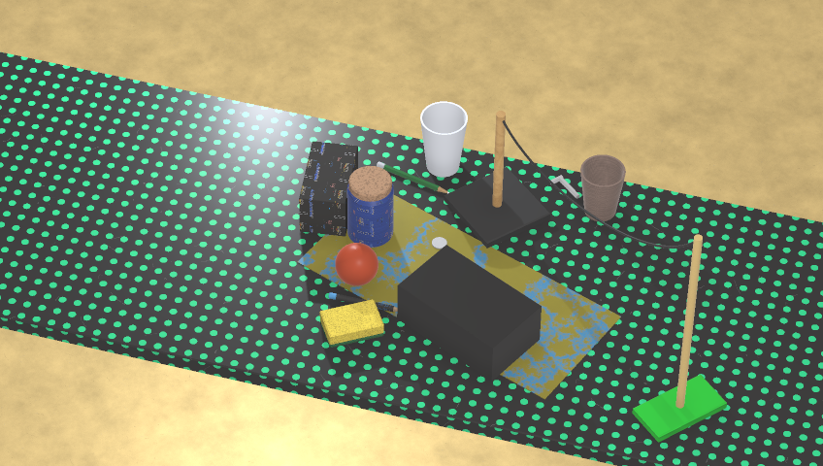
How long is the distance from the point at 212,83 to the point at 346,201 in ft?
4.103

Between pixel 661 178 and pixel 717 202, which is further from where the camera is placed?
pixel 661 178

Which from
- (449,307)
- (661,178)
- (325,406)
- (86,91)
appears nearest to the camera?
(449,307)

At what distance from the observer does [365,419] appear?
562.0cm

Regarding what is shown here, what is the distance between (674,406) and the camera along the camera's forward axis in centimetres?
478.5

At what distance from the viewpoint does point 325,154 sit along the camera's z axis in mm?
5049

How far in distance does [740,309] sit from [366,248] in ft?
1.902

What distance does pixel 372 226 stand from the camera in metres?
4.975

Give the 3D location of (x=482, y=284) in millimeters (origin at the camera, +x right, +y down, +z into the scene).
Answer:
(108, 78, 4861)

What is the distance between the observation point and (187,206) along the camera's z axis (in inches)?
199.83

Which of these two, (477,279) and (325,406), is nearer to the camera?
(477,279)

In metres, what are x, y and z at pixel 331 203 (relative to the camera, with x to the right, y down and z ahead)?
(-0.124, -0.046, 4.982)

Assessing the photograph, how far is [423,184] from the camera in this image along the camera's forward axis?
510.5 centimetres

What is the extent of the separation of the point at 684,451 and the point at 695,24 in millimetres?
1740

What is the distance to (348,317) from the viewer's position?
16.018ft

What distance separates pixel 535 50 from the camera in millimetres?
6261

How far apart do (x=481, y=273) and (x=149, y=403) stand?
978mm
